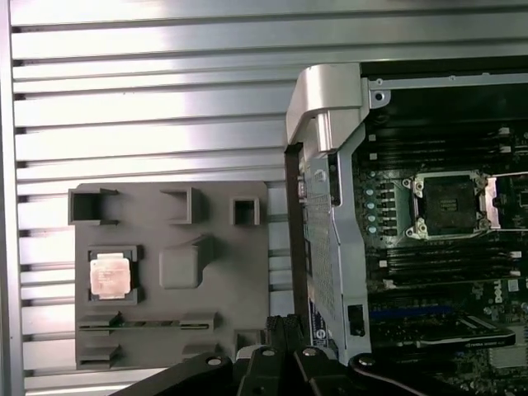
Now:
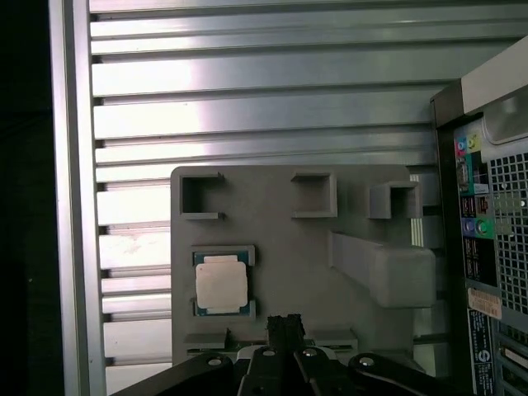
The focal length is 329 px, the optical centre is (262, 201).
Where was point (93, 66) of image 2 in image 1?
[16, 102]
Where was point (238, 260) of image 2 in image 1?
[124, 257]
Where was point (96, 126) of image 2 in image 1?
[18, 151]
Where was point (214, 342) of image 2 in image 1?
[101, 321]
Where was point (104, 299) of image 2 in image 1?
[23, 288]
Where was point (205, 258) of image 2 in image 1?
[98, 255]
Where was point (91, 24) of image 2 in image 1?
[15, 68]
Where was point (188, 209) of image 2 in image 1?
[84, 217]
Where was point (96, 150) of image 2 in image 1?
[18, 170]
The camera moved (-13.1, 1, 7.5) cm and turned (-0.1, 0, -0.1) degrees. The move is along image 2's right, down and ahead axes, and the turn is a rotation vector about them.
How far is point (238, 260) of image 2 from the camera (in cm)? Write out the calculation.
Same point in image 1: (124, 257)
Lens distortion: small
With the camera's turn undone = (124, 257) rotated by (0.1, 0, 0.1) degrees = (124, 256)
Shift in x = 124 - 238 = -114 px
Pixels from centre = 124 - 262 = -138 px
Depth = (focal length · move right - pixels from centre · move ahead) / shift = (329 · (-13.1) - (-138) · 7.5) / (-114) = (-4309.9 - (-1035)) / (-114) = -3274.9 / (-114) = 28.7 cm
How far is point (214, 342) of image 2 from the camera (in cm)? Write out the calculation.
Same point in image 1: (101, 321)
Lens distortion: small
With the camera's turn undone = (101, 321) rotated by (0.1, 0, 0.1) degrees = (101, 320)
Shift in x = 101 - 214 = -113 px
Pixels from centre = 101 - 262 = -161 px
Depth = (focal length · move right - pixels from centre · move ahead) / shift = (329 · (-13.1) - (-161) · 7.5) / (-113) = (-4309.9 - (-1207.5)) / (-113) = -3102.4 / (-113) = 27.5 cm
